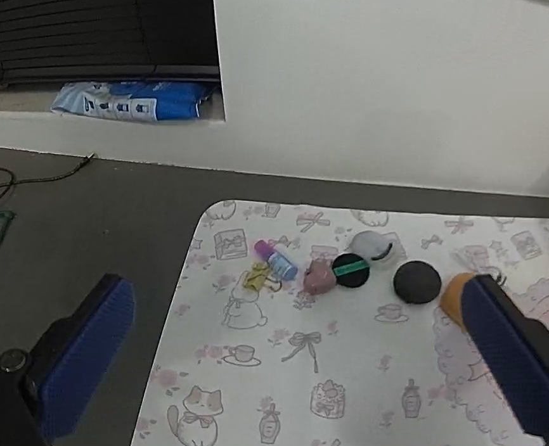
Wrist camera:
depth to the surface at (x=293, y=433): 32.2cm
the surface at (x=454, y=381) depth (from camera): 33.9cm
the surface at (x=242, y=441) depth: 31.8cm
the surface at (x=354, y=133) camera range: 46.4cm
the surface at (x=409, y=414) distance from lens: 32.4cm
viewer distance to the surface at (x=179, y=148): 53.1cm
